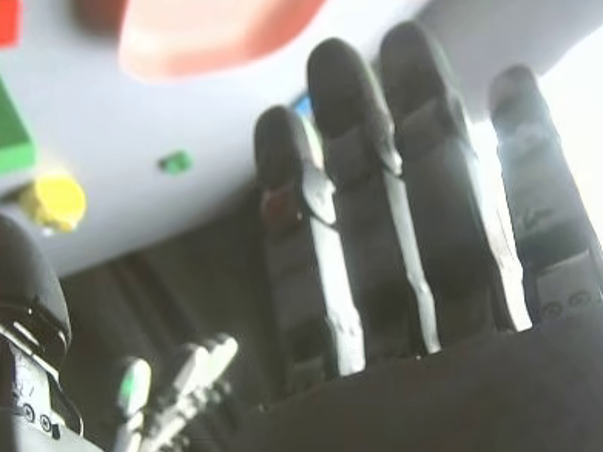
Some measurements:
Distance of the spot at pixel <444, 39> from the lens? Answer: 49.1 centimeters
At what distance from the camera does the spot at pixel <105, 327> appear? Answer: 82.4 centimeters
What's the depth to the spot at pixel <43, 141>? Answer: 40.0 centimeters
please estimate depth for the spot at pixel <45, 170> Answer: 44.3 centimeters
